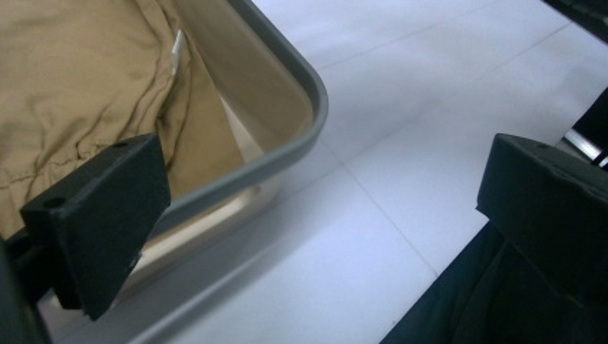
**Question:** What distance is there between the cloth located at (70, 70) and point (134, 257)?
**Answer:** About 18.8 cm.

**Question:** What distance is there between point (181, 152) and point (554, 128)?
**Answer:** About 39.3 cm.

**Question:** What distance is there between point (483, 267) and point (446, 204)?
**Answer:** About 6.3 cm.

**Question:** What distance is there between point (278, 221) and point (420, 136)?
**Answer:** About 16.0 cm.

